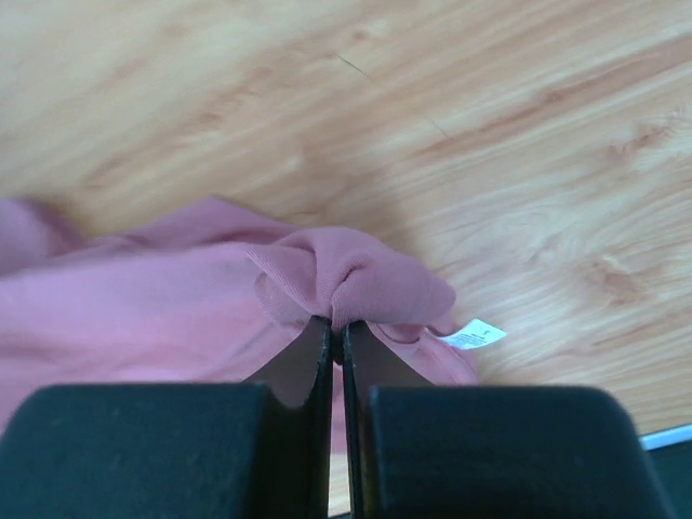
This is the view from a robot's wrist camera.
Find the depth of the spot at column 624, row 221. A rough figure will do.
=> 12 in.
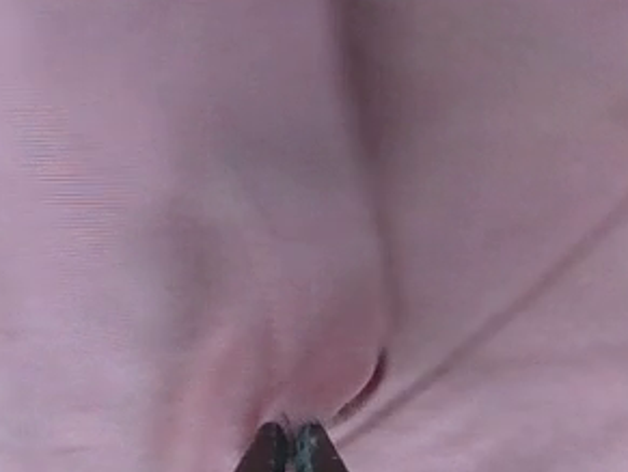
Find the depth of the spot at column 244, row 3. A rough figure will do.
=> 6 in.
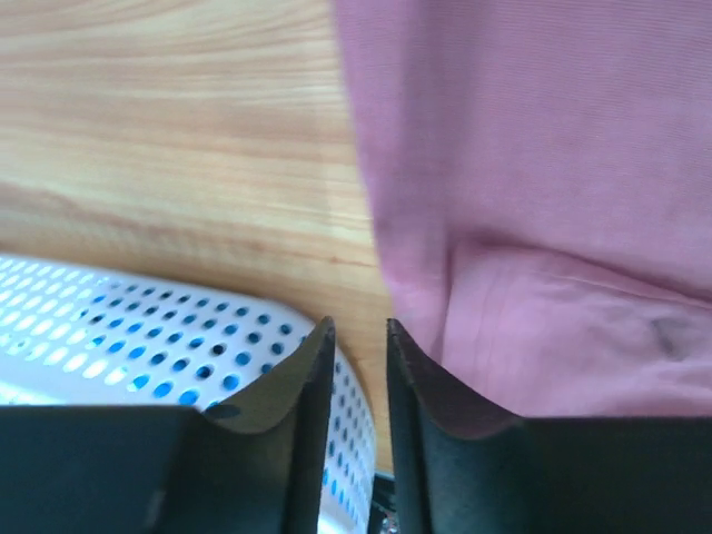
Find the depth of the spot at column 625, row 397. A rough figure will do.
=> 7 in.
